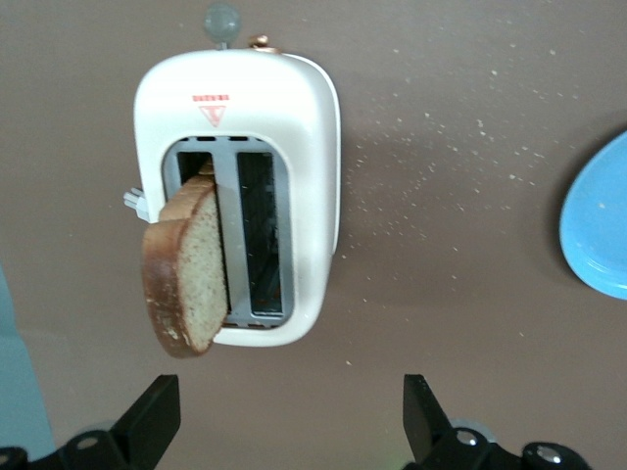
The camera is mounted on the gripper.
**Question:** Which one is farther, camera-wise: the bread slice at pixel x=187, y=264 or the point at x=473, y=47?
**Answer:** the point at x=473, y=47

**Question:** If I'm looking through this camera, how far away is the point at x=183, y=242? Use centimetres. Round it.
**Answer:** 22 centimeters

**Question:** Tell me how far into the scene the point at x=236, y=180 sits, measured from the camera. Use centimetres. Round it.
**Answer:** 26 centimeters

**Question:** What's the depth to the point at x=385, y=298? Use centimetres. Round it.
**Answer:** 46 centimeters

**Question:** Can you estimate how far the point at x=140, y=301 is from the bread slice at pixel x=187, y=264? Use centimetres. Round it.
**Answer:** 33 centimeters

